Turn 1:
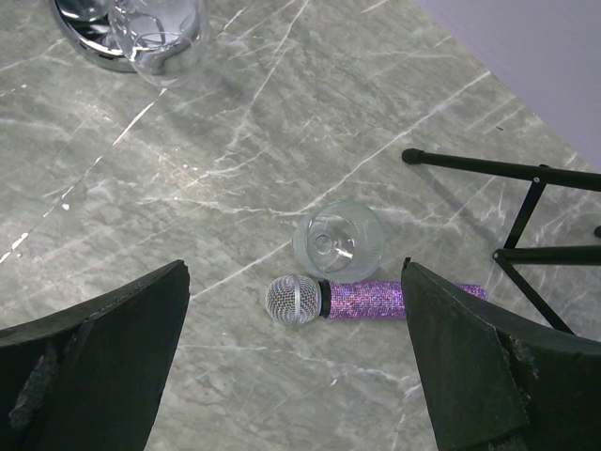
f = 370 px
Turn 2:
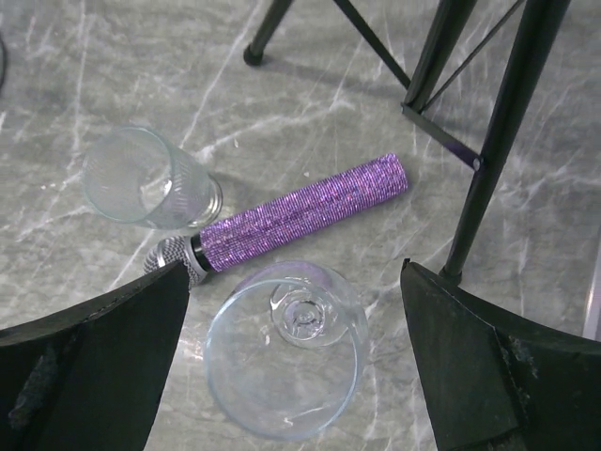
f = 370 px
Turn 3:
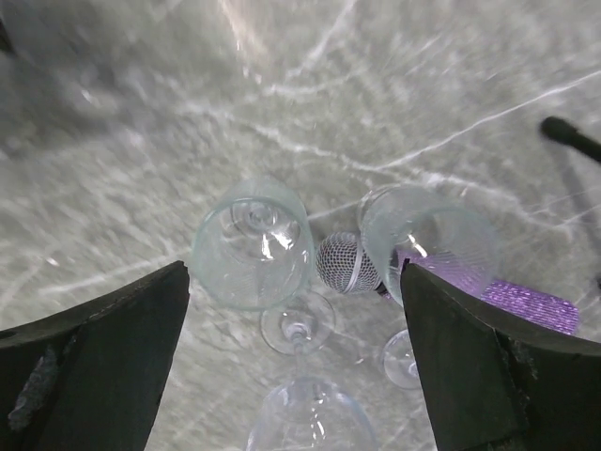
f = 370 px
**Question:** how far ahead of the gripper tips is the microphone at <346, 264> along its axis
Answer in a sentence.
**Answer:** Along where the gripper points, the separation between its tips and the microphone at <346, 264> is 75 millimetres.

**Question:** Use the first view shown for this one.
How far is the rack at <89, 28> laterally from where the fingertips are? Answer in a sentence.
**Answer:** With respect to the gripper tips, the lateral displacement of the rack at <89, 28> is 215 millimetres left.

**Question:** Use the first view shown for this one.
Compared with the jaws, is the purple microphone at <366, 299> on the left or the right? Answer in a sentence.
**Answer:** In the photo, the purple microphone at <366, 299> is found to the right of the gripper.

